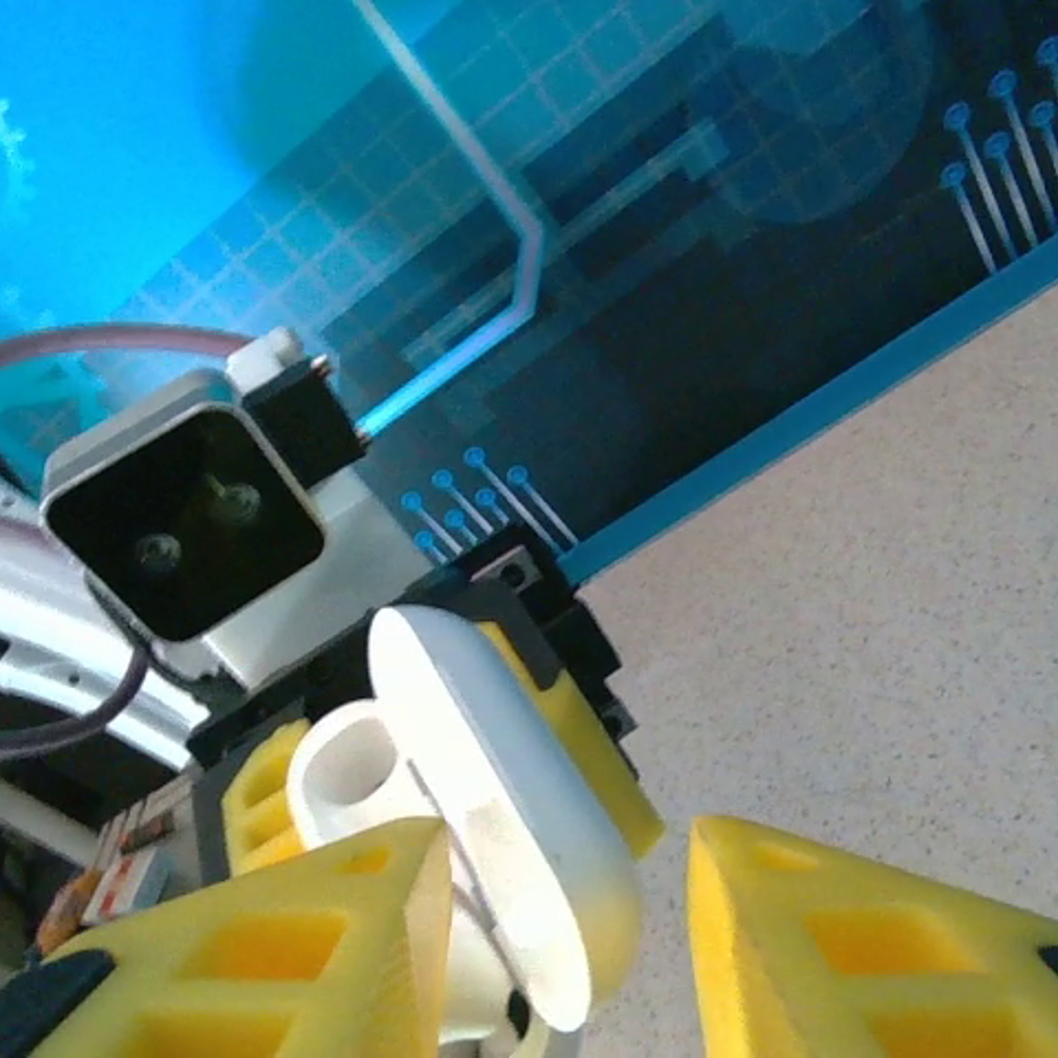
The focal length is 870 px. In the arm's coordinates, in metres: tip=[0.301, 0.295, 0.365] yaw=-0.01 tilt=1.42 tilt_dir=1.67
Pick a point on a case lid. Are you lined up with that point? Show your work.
Case lid: at (508, 794)
Going straight down, the gripper lands at: (574, 864)
Gap right in the image ~ -0.005 m
Gap up in the image ~ 0.008 m
Image right, in the arm's axes = (cos(yaw), sin(yaw)) = (cos(-0.01), sin(-0.01)) = (1.000, -0.010)
Image up, in the arm's axes = (-sin(yaw), cos(yaw)) = (0.010, 1.000)
Move = gap right * image right + gap up * image up = -0.005 * (1.000, -0.010) + 0.008 * (0.010, 1.000) = (-0.005, 0.008) m
New position = tip + move = (0.301, 0.295) + (-0.005, 0.008) = (0.296, 0.303) m
Distance to move = sqrt((-0.005)**2 + 0.008**2) = 0.009 m
Lined up (within 0.02 m)? 0.009 < 0.02, so yes
